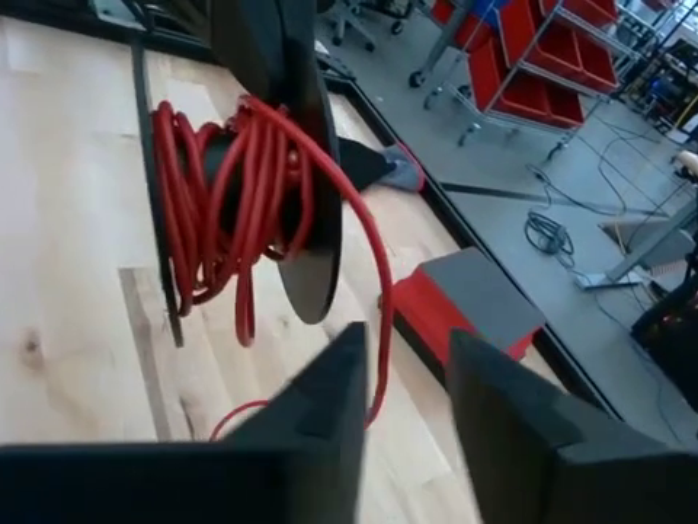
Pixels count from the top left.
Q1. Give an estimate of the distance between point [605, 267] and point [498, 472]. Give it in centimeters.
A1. 300.1

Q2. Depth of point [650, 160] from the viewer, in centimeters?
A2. 483.8

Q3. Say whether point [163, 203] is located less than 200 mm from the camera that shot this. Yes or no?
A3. yes

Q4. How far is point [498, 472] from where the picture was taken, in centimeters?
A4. 7.3

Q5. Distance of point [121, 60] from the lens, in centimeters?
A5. 49.6

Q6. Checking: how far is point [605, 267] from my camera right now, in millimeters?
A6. 2686

